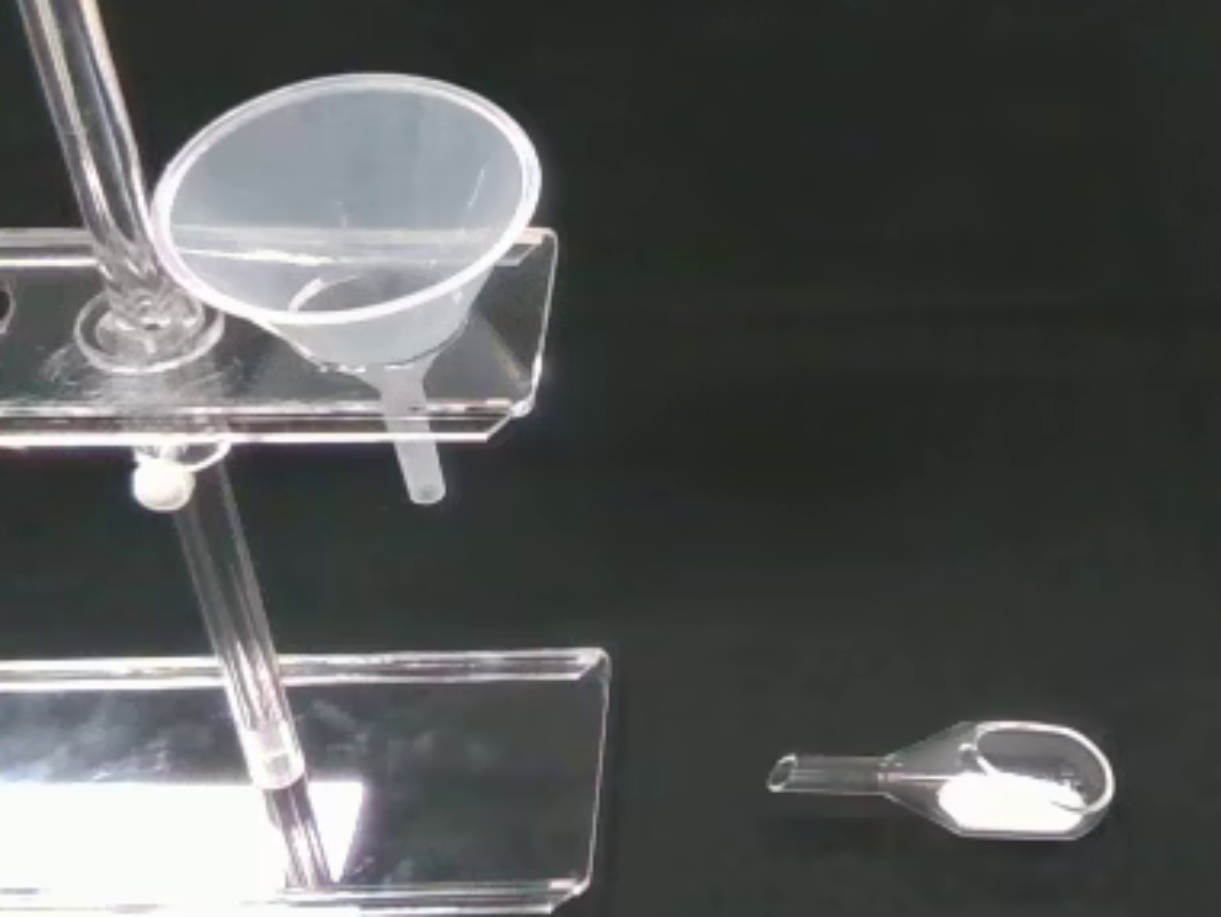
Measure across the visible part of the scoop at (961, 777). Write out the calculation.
True span ≈ 10.5 cm
Edges: (777, 764), (1113, 788)
Span in pixels = √((1113 - 777)² + (788 - 764)²) = 337 px
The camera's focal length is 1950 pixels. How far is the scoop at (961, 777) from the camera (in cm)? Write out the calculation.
Distance = focal length × true span / span in pixels = 1950 × 10.5 / 337 = 60.8 cm
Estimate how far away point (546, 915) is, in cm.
57.9
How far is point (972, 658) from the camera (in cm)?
65.9
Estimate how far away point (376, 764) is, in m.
0.618
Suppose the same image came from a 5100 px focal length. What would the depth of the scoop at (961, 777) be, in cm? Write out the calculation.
Distance = focal length × true span / span in pixels = 5100 × 10.5 / 337 = 158.9 cm
